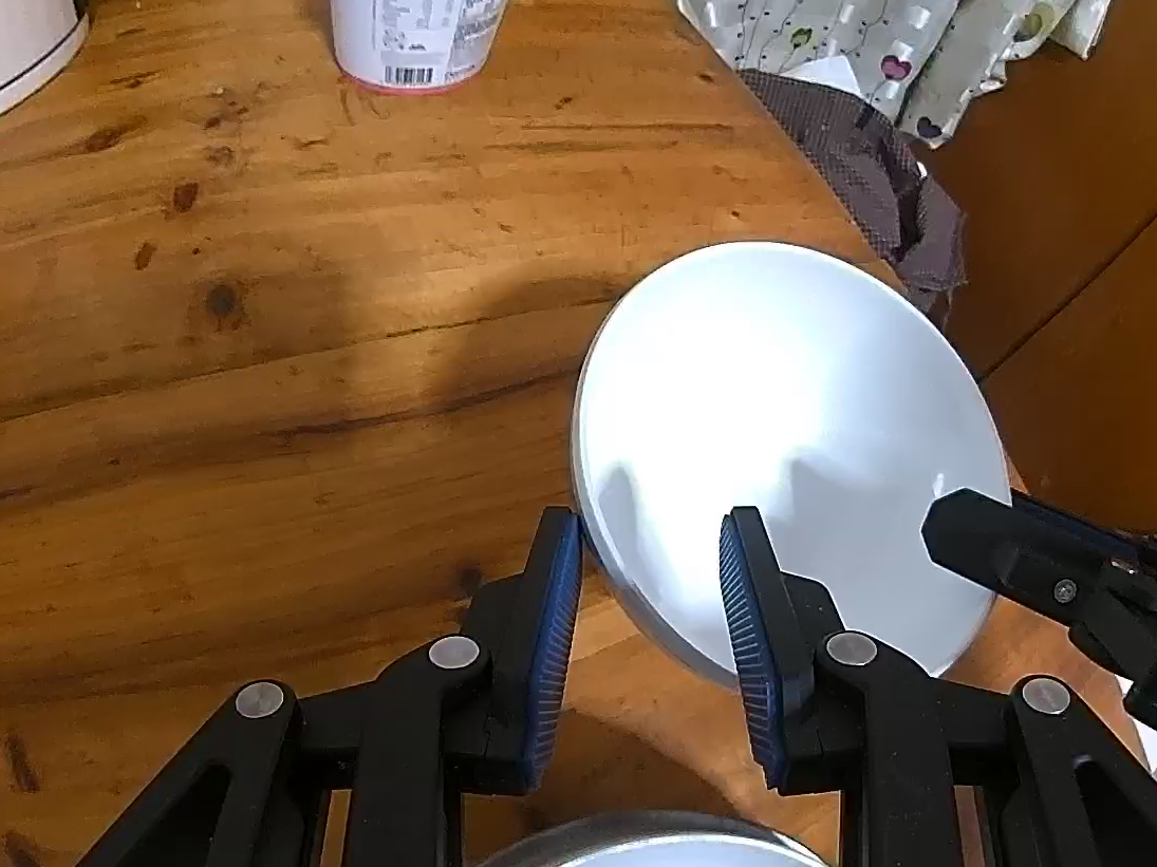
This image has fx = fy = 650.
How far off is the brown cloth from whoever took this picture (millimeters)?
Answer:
~667 millimeters
